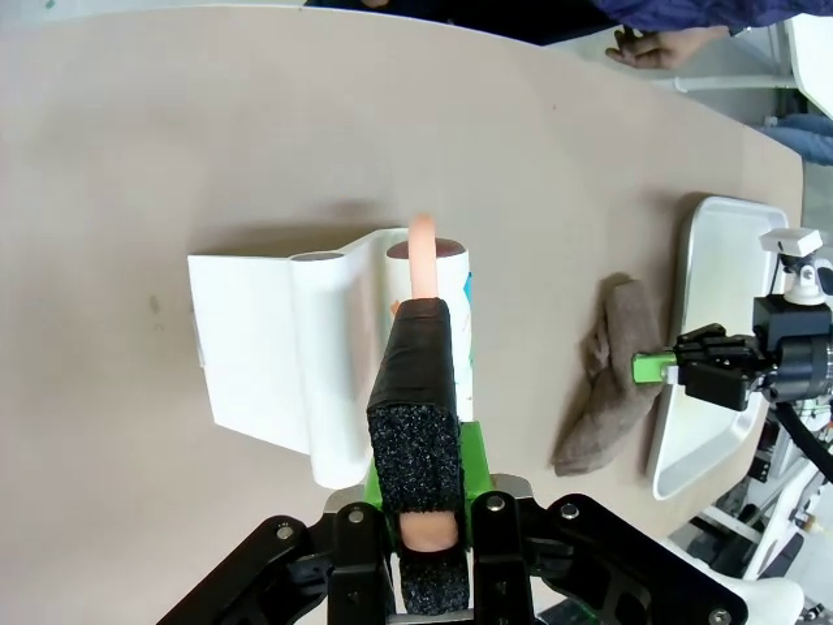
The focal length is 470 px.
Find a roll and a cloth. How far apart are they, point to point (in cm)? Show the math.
Roll: pixel (322, 276), depth ≈ 18.2 cm
Cloth: pixel (626, 331), depth ≈ 36.6 cm
Gap across the image ≈ 20.9 cm
Depth gap = 36.6 - 18.2 = 18.4 cm
Distance = sqrt(gap across the image^2 + depth gap^2) = sqrt(20.9^2 + 18.4^2) = 27.8 cm
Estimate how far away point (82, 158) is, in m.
0.191
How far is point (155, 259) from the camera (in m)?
0.228
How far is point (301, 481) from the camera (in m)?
0.308
